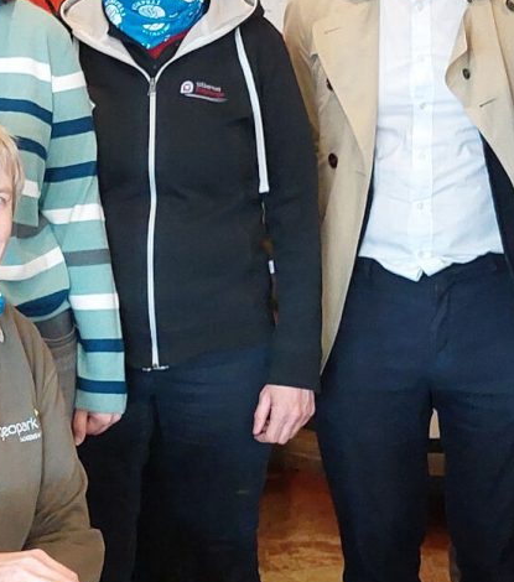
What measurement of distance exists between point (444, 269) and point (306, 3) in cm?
54

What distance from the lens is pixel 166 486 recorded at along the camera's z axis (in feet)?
7.67

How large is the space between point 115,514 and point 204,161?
0.59 metres

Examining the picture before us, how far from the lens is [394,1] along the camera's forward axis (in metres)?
2.38

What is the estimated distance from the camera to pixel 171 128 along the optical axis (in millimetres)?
2223

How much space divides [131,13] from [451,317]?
0.71 metres

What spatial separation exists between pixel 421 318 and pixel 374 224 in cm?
18

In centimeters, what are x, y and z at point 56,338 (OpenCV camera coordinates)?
(-31, 7, 218)

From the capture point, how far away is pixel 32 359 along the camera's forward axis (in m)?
1.84

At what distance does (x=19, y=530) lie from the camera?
5.77ft

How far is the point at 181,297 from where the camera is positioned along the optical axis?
7.31ft

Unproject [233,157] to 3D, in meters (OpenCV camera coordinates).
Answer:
(-0.04, -0.21, 2.26)

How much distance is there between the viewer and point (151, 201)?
2.23 m

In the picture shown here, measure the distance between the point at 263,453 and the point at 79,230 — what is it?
47 cm

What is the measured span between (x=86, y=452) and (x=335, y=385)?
16.8 inches

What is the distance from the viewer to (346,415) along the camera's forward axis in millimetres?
2387

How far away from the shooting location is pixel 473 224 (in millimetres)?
2312

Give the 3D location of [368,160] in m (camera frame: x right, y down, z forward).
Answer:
(0.18, -0.22, 2.32)
